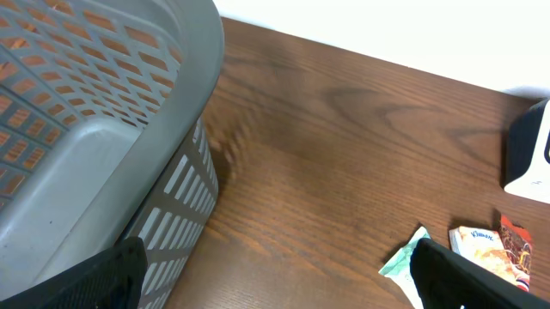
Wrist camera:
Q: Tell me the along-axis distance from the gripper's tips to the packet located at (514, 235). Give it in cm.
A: ~19.8 cm.
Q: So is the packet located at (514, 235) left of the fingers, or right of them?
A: Right.
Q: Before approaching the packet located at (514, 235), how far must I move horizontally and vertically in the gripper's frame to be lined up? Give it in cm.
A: Right: 29.9 cm, down: 17.2 cm.
